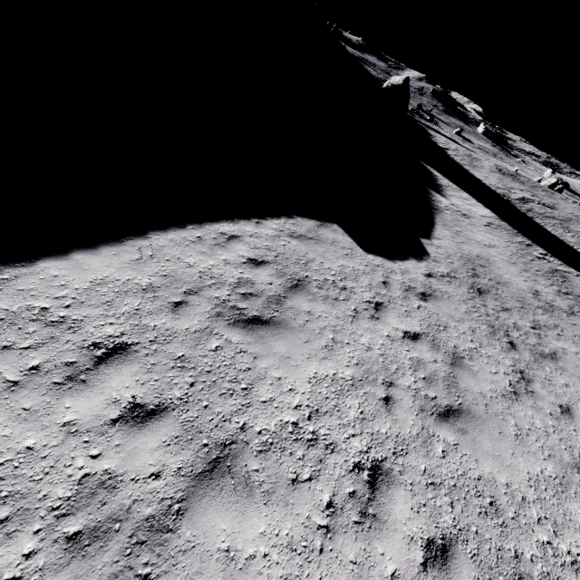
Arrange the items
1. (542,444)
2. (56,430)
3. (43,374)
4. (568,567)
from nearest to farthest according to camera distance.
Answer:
(56,430), (43,374), (568,567), (542,444)

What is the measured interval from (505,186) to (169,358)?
32018 millimetres

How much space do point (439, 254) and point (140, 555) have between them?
12.6 m

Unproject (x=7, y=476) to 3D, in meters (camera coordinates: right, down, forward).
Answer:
(-2.82, 1.86, 2.89)

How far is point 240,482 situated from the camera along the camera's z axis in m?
3.51

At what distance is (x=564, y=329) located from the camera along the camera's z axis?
35.5 feet

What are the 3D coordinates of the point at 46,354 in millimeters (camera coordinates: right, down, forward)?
(-3258, 868, 3883)

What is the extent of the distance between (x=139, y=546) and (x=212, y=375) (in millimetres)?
2022

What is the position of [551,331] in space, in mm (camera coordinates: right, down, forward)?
(9318, 1470, 10336)

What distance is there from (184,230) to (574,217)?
107 ft

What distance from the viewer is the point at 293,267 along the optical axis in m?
7.39

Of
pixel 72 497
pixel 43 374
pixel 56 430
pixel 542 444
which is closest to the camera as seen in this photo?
pixel 72 497

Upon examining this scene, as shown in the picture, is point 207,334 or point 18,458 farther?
point 207,334

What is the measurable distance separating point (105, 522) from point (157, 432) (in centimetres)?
92

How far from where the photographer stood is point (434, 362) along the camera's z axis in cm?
650

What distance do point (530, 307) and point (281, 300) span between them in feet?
35.3

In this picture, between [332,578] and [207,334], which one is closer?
[332,578]

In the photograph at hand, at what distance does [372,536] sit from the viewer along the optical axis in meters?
3.52

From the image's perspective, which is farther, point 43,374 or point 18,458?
point 43,374

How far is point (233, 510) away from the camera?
3.28 meters

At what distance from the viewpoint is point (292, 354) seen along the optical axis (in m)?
5.28

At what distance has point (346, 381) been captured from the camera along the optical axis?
5230mm

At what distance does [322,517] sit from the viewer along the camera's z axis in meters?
3.51
